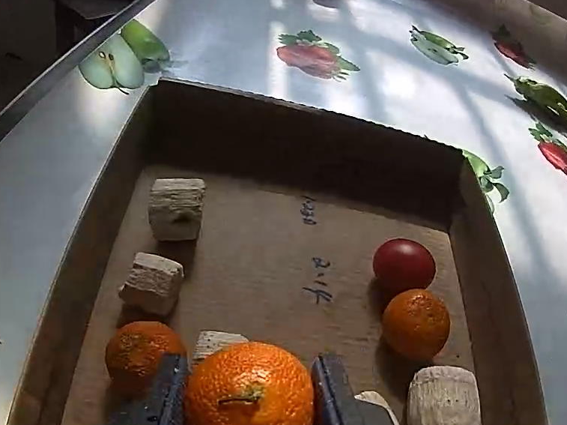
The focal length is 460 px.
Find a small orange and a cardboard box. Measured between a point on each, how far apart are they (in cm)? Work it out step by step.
Small orange: pixel (416, 323), depth ~ 19.2 cm
Cardboard box: pixel (493, 265), depth ~ 22.5 cm
Gap in the image plane ~ 6.3 cm
Depth gap = 22.5 - 19.2 = 3.3 cm
Distance = sqrt(gap in the image plane**2 + depth gap**2) = sqrt(6.3**2 + 3.3**2) = 7.1 cm
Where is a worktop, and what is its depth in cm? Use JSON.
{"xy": [471, 103], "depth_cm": 39.5}
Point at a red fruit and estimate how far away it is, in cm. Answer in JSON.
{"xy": [404, 263], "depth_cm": 21.5}
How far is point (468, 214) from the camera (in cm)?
25.7
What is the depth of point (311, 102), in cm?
33.5
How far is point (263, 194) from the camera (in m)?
0.26
